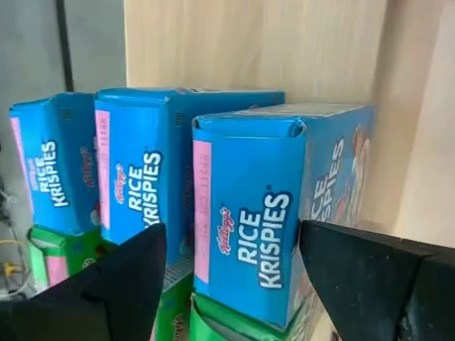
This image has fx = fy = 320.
Is 3 cm more than the distance from the fingertips to the light blue cereal box at (280, 218)? (Y/N)
Y.
